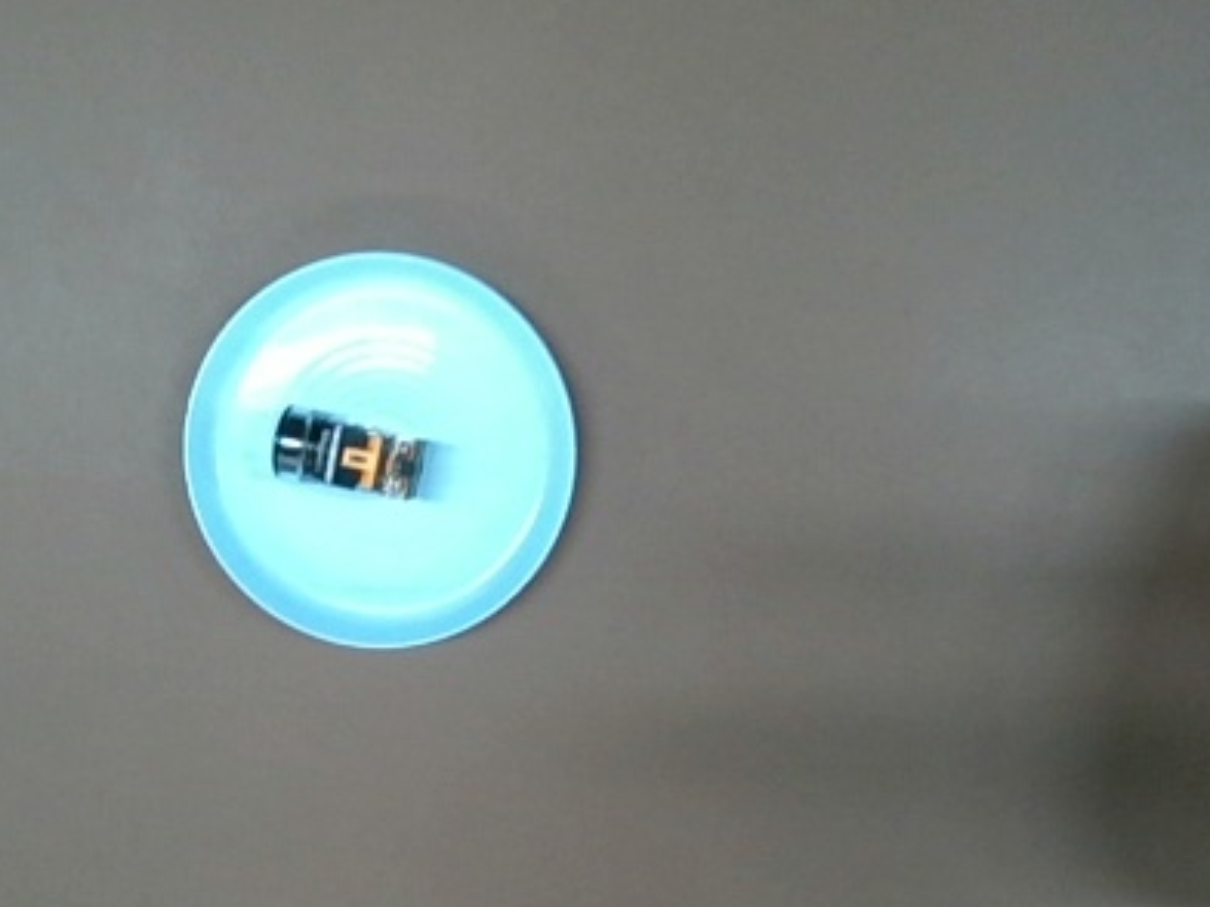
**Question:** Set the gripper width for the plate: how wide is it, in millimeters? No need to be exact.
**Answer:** 187

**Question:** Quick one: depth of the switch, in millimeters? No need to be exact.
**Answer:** 550

